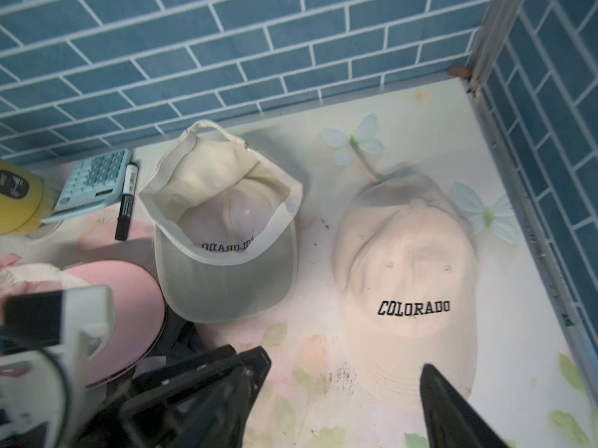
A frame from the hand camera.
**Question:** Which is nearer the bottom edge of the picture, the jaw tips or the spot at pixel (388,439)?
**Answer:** the spot at pixel (388,439)

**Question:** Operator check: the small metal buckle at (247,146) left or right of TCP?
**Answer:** left

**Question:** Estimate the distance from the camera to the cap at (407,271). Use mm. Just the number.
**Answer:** 298

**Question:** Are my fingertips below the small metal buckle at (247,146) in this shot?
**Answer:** yes

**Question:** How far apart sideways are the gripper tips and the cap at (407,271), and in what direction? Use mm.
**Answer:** right 92

